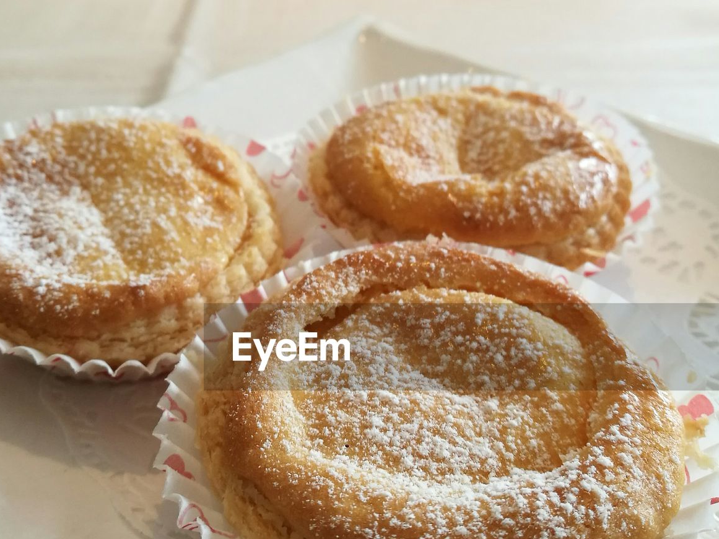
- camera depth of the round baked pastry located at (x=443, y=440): 6.8 in
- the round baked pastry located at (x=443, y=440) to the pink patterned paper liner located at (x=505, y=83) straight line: 4.9 in
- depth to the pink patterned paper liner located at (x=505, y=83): 10.4 in
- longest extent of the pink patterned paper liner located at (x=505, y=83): 3.0 in
